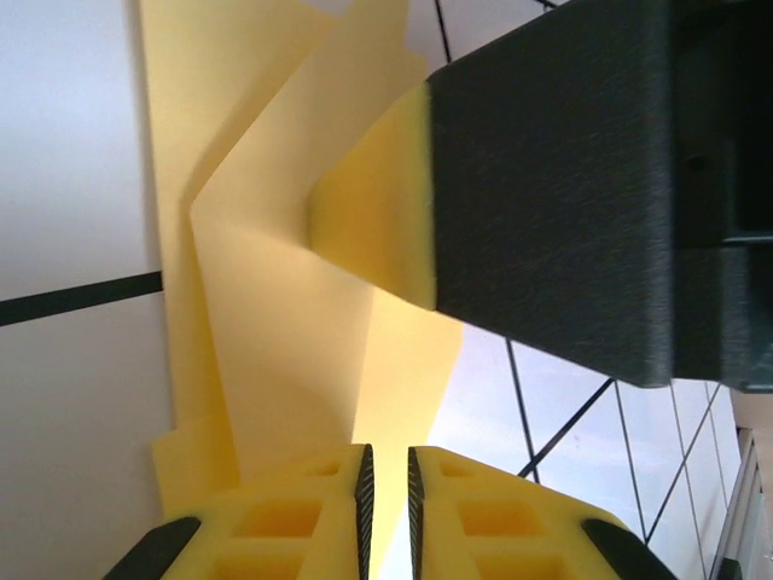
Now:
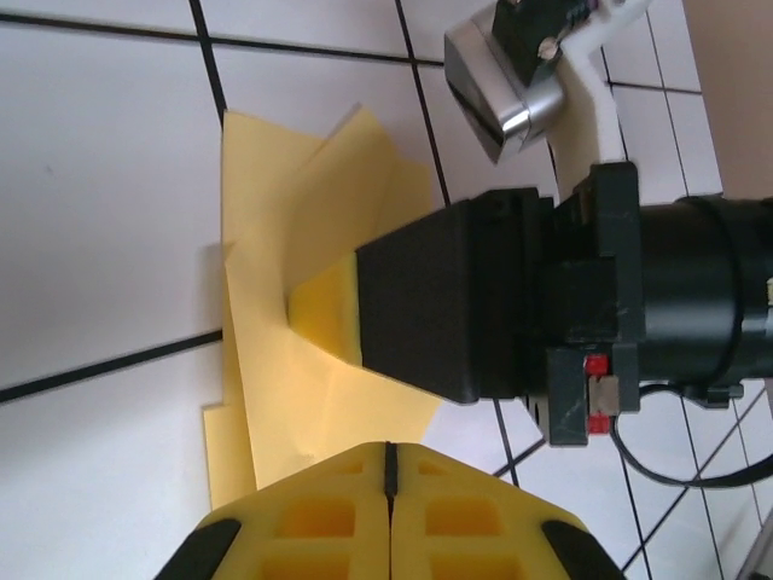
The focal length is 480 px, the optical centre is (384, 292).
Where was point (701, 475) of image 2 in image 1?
[686, 462]
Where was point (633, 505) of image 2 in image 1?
[637, 499]
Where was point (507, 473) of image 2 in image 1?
[530, 472]
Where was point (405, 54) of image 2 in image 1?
out of view
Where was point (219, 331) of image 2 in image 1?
[161, 275]
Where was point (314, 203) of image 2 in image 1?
[305, 100]
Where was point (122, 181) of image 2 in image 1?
out of view
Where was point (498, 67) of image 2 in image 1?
out of view
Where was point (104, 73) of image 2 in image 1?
out of view
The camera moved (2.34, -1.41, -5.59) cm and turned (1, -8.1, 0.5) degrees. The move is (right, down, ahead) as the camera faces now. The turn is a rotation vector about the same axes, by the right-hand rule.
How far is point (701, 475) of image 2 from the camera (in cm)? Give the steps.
Same point in image 1: (686, 462)
Lens distortion: small
With the camera's turn undone = (686, 462) rotated by (-1, 8.1, -0.5) degrees = (795, 488)
Disparity in x = 795 − 701 = 94 px
Pixels from centre = 795 − 384 = 411 px
Depth = (focal length × move right − pixels from centre × move ahead) ÷ disparity = (480 × 2.34 − 411 × (-5.59)) ÷ 94 = (1123.2 − (-2297.49)) ÷ 94 = 3420.69 ÷ 94 = 36.4 cm
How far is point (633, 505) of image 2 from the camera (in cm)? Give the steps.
Same point in image 1: (637, 499)
Lens distortion: small
With the camera's turn undone = (637, 499) rotated by (-1, 8.1, -0.5) degrees = (736, 526)
Disparity in x = 736 − 633 = 103 px
Pixels from centre = 736 − 384 = 352 px
Depth = (focal length × move right − pixels from centre × move ahead) ÷ disparity = (480 × 2.34 − 352 × (-5.59)) ÷ 103 = (1123.2 − (-1967.68)) ÷ 103 = 3090.88 ÷ 103 = 30.0 cm
